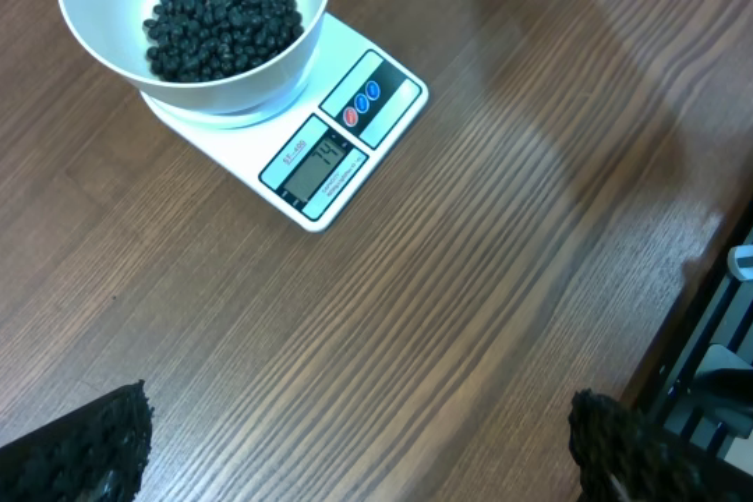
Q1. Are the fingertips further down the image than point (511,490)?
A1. No.

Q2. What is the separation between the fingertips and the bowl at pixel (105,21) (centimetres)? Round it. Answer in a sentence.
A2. The bowl at pixel (105,21) sits 33 cm from the gripper's fingertips.

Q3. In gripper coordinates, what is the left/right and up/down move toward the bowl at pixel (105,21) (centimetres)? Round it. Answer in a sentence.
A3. The sideways and vertical offset from the gripper's axis to the bowl at pixel (105,21) is 18 cm to the left and 8 cm up.

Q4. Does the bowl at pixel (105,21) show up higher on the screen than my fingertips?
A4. Yes.

